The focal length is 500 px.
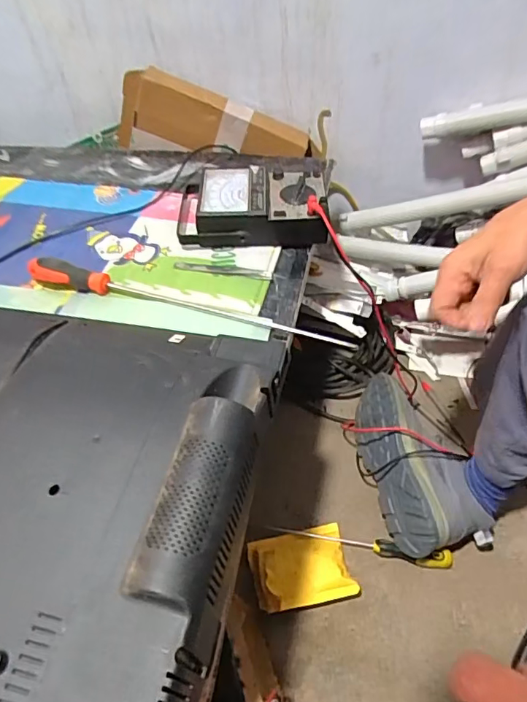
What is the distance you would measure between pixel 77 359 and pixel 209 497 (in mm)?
184

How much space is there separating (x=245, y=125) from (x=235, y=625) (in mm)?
663

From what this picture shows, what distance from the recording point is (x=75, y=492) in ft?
1.160

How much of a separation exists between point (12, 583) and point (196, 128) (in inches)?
26.12

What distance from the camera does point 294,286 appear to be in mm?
595

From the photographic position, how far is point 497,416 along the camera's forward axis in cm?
56.6

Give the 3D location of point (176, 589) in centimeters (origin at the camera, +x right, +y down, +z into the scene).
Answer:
(-5.2, 14.3, 30.0)

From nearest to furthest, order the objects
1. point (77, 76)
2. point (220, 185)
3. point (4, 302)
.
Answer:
point (4, 302)
point (220, 185)
point (77, 76)

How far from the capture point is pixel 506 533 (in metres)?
0.679

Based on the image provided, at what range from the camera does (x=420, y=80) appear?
0.761m

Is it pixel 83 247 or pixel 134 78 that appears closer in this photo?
pixel 83 247

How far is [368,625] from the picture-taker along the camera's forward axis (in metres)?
0.625

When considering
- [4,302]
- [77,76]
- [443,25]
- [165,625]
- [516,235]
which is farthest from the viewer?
[77,76]

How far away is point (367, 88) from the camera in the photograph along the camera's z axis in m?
0.776

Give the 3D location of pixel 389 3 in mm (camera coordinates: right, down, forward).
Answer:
(161, -445, 650)

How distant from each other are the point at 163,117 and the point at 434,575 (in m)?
0.754

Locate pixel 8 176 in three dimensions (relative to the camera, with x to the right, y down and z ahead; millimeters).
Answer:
(-394, -270, 772)

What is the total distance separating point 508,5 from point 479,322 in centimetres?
52.4

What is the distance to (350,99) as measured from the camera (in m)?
0.792

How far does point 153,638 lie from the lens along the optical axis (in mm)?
291

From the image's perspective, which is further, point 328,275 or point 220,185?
point 328,275

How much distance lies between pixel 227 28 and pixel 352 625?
0.844m

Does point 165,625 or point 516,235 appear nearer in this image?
point 165,625
